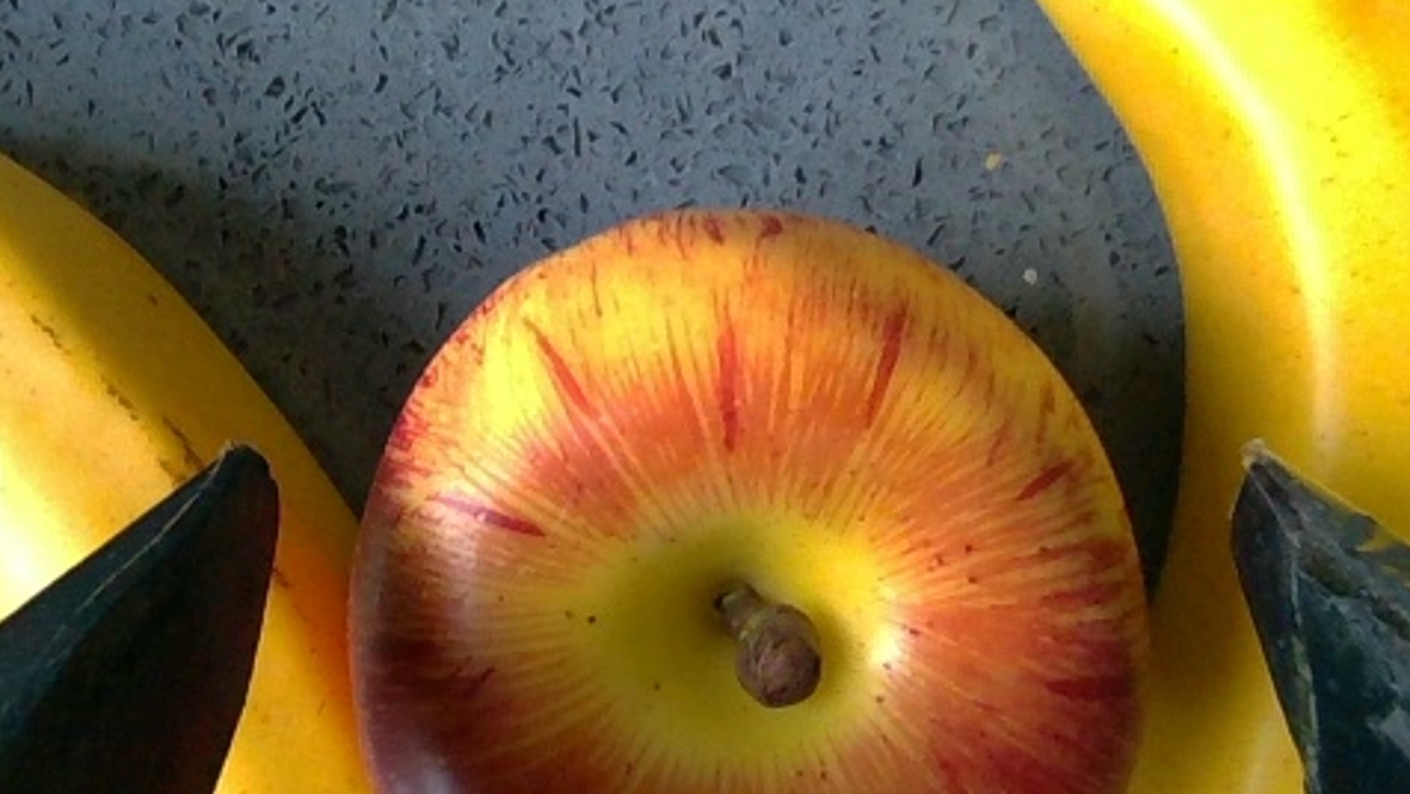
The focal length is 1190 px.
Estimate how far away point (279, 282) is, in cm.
16.0
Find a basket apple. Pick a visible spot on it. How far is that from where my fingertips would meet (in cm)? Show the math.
Where the fingertips would meet: pixel (738, 488), depth ≈ 10.2 cm
Basket apple: pixel (744, 617), depth ≈ 9.6 cm
Forward = object depth - fingertip depth = 9.6 - 10.2 = -0.6 cm
Right of the fingertips ≈ 0.0 cm
Down from the fingertips ≈ 0.9 cm
Distance = sqrt(forward^2 + right^2 + down^2) = sqrt((-0.6)^2 + 0.0^2 + 0.9^2) = 1.1 cm
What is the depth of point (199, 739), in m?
0.086
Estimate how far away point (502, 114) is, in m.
0.163
